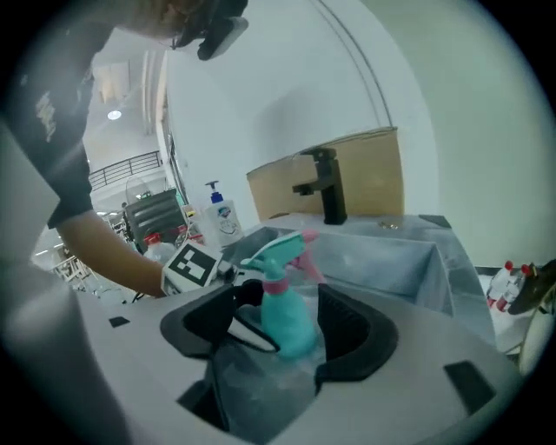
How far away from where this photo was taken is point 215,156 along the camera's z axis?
0.828 meters

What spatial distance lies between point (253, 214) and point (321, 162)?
1.782ft

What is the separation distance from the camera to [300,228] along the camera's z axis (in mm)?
338

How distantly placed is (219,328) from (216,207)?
0.286 m

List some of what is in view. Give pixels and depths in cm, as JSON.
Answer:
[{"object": "cardboard box", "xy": [365, 174], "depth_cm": 28.3}, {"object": "black faucet", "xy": [322, 186], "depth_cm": 21.2}]

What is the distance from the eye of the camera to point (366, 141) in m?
0.252

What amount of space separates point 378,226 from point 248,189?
1.984 ft

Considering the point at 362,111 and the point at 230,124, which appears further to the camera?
the point at 230,124

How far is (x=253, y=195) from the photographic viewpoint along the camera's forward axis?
2.177 feet

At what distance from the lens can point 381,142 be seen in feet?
0.746

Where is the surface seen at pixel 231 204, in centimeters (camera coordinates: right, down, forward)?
(-11.6, -3.8, 33.5)

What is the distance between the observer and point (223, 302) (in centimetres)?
7.3

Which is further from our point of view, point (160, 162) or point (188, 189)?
point (160, 162)

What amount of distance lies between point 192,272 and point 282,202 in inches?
16.68

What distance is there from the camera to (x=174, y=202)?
3.377 feet

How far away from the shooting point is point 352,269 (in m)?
0.251

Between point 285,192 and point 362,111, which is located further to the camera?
point 285,192

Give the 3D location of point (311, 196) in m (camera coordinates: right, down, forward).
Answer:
(0.120, -0.073, 0.421)
